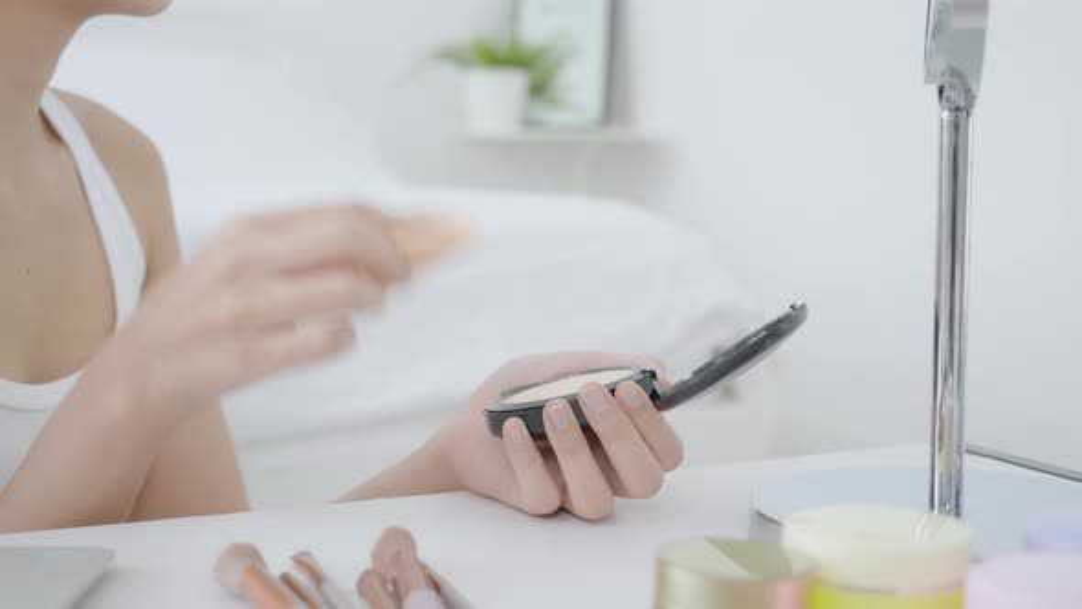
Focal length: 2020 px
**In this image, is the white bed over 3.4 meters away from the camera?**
no

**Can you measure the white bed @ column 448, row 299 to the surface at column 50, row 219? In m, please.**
Straight line: 0.76 meters.

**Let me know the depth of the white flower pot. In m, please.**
The depth is 3.86 meters.

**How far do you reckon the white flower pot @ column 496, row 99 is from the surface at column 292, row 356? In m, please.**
About 2.74 meters apart.

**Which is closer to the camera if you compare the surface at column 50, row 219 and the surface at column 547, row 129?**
The surface at column 50, row 219.

